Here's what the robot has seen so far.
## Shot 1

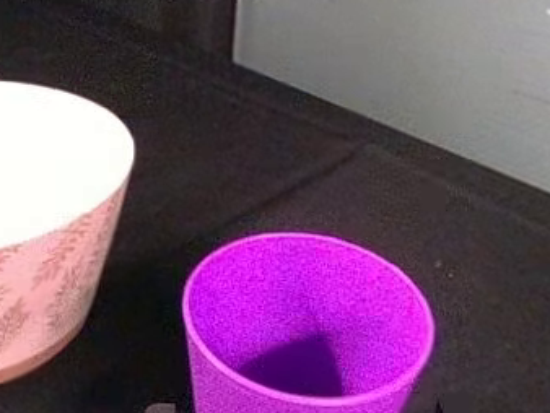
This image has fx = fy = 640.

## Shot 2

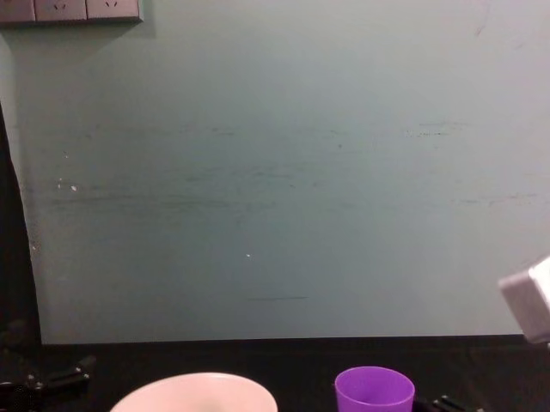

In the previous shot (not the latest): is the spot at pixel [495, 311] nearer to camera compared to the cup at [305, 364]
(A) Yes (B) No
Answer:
(B)
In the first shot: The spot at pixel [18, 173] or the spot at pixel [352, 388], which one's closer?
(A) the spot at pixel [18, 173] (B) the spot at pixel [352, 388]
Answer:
(B)
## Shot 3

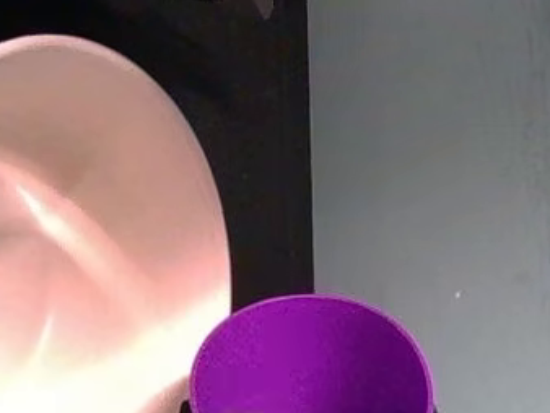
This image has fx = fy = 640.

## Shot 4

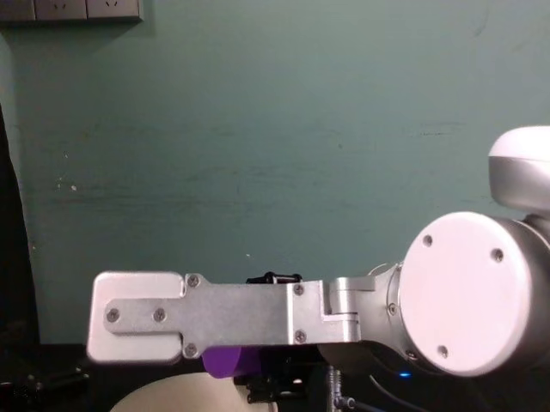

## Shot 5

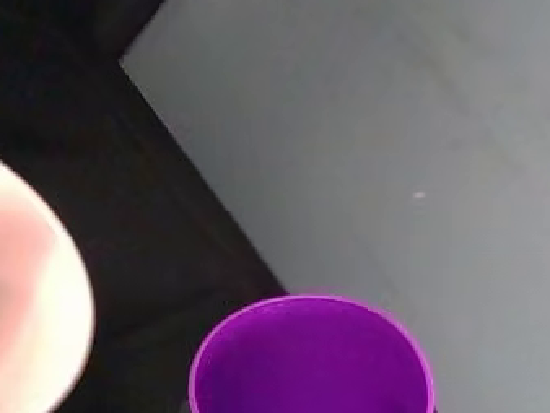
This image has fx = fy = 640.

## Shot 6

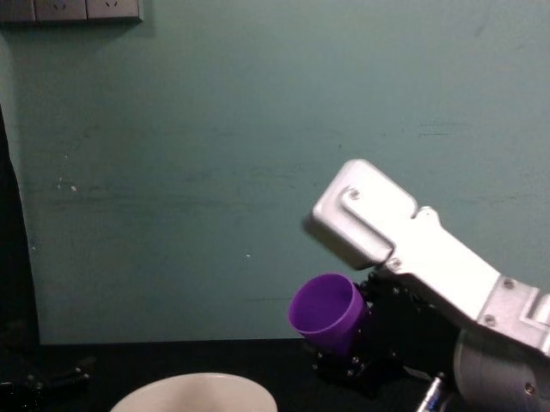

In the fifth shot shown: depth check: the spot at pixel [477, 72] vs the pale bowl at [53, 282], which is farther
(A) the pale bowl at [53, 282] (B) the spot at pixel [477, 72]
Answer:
(B)
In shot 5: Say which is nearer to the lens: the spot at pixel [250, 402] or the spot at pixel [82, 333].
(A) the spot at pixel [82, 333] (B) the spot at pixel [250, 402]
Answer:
(B)
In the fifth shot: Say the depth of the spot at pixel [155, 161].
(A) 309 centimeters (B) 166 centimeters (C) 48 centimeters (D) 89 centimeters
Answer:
(C)
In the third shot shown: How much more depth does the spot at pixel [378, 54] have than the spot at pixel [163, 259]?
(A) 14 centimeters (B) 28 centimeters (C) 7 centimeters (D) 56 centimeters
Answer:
(D)
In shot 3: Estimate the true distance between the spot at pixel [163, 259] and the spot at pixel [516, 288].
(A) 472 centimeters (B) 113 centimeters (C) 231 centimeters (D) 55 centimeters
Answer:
(D)
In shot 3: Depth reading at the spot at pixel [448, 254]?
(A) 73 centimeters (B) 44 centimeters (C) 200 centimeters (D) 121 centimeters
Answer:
(A)
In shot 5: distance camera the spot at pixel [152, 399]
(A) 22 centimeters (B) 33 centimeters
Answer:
(B)
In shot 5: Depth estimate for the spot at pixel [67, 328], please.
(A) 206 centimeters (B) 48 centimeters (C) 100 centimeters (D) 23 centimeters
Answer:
(D)
